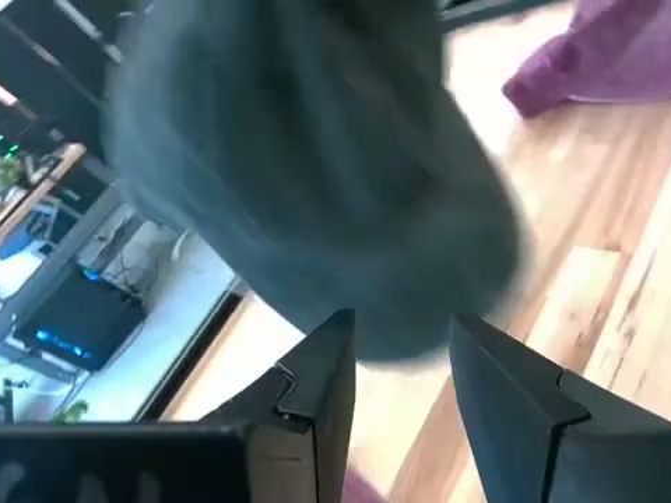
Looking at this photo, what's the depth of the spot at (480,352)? Roughly 0.083 meters.
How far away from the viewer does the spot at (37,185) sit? About 2.917 meters from the camera.
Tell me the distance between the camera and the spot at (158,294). About 3.010 meters from the camera.
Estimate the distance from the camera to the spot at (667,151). 0.332 meters from the camera.
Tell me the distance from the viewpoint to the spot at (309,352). It's about 0.080 meters away.
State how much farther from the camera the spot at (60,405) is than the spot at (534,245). Something like 2.565 meters.
